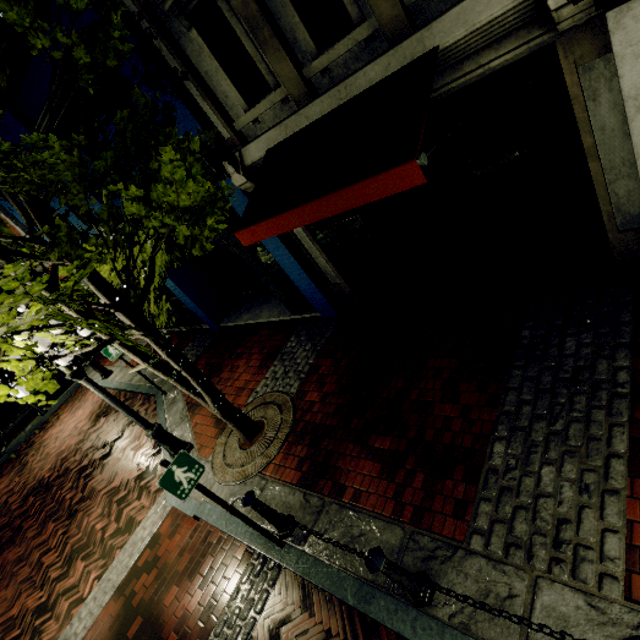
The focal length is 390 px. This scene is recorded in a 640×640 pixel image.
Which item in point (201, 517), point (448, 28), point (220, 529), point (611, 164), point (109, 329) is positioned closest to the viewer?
point (109, 329)

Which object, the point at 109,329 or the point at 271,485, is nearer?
the point at 109,329

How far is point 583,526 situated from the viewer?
3369 millimetres

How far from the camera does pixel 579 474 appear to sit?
366 centimetres

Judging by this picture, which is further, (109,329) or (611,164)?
(611,164)

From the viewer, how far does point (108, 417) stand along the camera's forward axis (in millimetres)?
12376

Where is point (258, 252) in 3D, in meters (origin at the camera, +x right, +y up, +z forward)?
(-1.31, 1.48, 8.51)

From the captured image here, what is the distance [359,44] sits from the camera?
4640mm

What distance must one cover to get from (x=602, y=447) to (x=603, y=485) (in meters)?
0.37

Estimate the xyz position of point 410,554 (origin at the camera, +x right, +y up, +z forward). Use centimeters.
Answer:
(94, -240, 408)

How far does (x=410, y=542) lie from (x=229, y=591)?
2.65m

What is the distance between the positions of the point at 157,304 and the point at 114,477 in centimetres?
566

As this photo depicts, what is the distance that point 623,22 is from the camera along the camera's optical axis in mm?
3076

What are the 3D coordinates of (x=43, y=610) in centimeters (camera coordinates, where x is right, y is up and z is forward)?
(-485, -509, 738)

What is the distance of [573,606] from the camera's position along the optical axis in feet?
10.1

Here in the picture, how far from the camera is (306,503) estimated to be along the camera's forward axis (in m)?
5.35

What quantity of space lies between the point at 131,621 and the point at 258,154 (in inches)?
281

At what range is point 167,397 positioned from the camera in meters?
10.6

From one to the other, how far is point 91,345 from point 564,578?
5.78 m

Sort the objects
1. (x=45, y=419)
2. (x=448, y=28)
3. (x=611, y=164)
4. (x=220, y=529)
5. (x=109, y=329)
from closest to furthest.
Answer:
(x=109, y=329) → (x=448, y=28) → (x=611, y=164) → (x=220, y=529) → (x=45, y=419)

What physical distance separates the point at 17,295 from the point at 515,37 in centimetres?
505

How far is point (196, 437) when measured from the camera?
8.28m

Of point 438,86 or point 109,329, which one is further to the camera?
point 438,86
